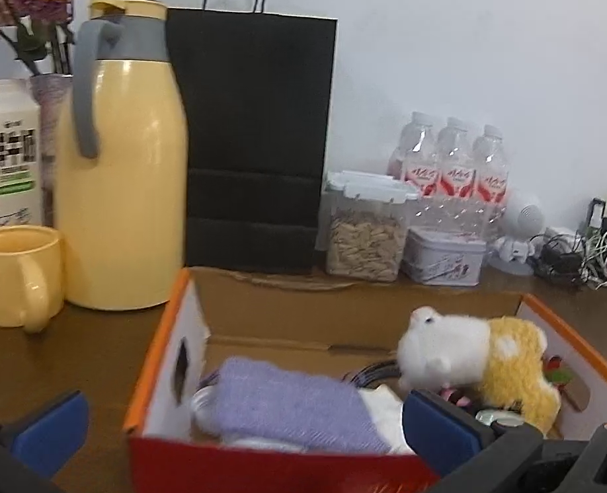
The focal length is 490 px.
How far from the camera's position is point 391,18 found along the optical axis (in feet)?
2.255

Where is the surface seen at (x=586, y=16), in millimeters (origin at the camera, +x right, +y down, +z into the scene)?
(535, -426, 732)

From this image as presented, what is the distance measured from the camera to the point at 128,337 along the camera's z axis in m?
0.432

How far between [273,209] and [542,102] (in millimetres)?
523

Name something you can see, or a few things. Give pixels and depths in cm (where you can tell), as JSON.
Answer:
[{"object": "small tin", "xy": [445, 260], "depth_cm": 66.6}, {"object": "milk carton", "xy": [6, 161], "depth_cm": 48.5}, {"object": "black paper bag", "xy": [257, 141], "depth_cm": 60.2}, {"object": "yellow thermos jug", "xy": [118, 174], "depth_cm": 44.0}, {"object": "orange cardboard box", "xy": [178, 353]}, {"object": "yellow mug", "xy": [16, 277], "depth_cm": 39.2}]

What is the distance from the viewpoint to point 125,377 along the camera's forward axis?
37.0 cm

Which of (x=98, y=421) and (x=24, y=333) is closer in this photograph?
(x=98, y=421)

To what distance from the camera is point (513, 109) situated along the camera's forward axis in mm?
762

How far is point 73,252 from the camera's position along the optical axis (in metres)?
0.457

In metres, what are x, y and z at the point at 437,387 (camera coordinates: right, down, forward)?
(0.102, 0.103, 0.349)

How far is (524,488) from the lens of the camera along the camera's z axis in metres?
0.083

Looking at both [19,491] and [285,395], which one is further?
[285,395]

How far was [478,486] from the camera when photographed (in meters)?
0.073

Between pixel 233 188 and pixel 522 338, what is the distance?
0.395 m

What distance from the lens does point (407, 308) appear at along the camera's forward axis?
1.477 ft

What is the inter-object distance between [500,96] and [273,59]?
40.5 cm

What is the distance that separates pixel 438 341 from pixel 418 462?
137 mm
